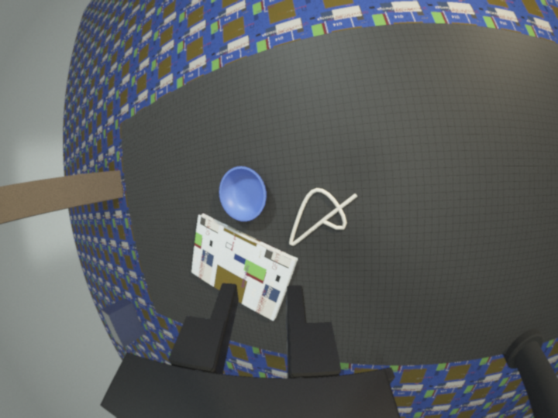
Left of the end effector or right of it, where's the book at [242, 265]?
left
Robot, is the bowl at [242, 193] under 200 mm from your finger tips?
no
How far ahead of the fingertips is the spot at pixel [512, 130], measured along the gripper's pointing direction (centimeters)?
11.6 cm
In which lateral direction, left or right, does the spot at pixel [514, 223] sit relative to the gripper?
right
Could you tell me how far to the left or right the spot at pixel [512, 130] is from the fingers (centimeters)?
33.1 cm to the right
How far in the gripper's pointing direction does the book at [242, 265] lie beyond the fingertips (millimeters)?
221 mm
